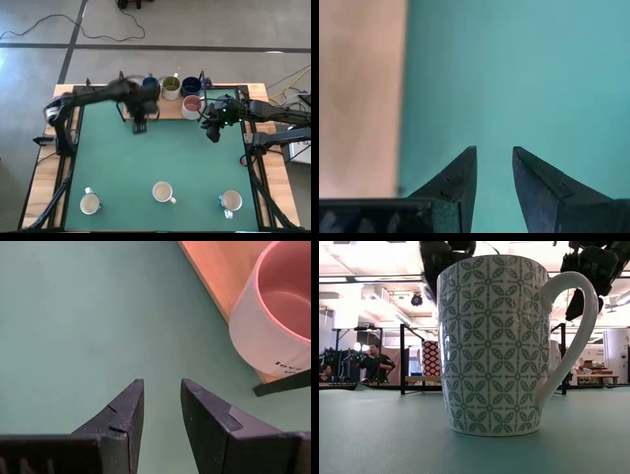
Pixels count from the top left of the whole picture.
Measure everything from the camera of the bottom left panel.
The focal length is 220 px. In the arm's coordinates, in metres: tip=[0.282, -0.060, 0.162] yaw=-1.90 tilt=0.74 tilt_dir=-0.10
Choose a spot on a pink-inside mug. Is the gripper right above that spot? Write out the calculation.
Pink-inside mug: at (297, 308)
Spot straight below the gripper: (184, 417)
Gap right in the image ≈ 0.123 m
Gap up in the image ≈ 0.099 m
Image right, in the arm's axes = (cos(yaw), sin(yaw)) = (cos(-1.90), sin(-1.90)) = (-0.323, -0.946)
Image up, in the arm's axes = (-sin(yaw), cos(yaw)) = (0.946, -0.323)
Move = gap right × image right + gap up × image up = 0.123 × (-0.323, -0.946) + 0.099 × (0.946, -0.323) = (0.054, -0.148) m
Goal = tip + move = (0.282, -0.060) + (0.054, -0.148) = (0.336, -0.208) m
Distance to move = √(0.054² + (-0.148)²) = 0.158 m
Lined up (within 0.02 m)? 0.158 ≥ 0.02, so no
